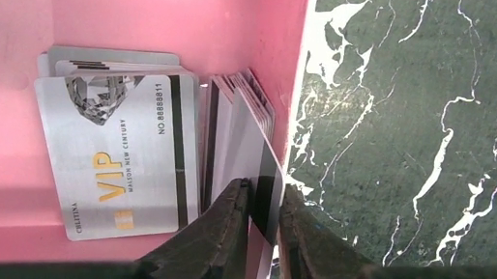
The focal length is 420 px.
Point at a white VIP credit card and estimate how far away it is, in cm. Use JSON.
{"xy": [120, 136], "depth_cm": 17.4}
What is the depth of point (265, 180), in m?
0.129
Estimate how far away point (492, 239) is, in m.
0.295
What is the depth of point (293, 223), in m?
0.101
